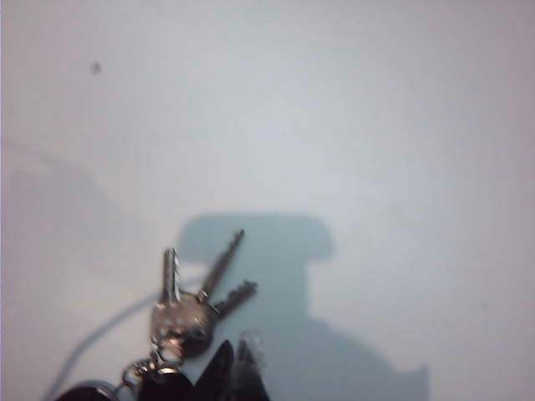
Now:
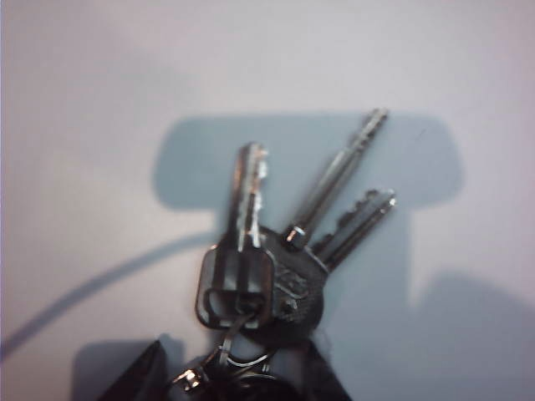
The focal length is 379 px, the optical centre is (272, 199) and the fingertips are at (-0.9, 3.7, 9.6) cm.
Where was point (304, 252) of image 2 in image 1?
[208, 305]
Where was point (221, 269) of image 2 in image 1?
[162, 315]
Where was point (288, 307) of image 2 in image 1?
[200, 333]
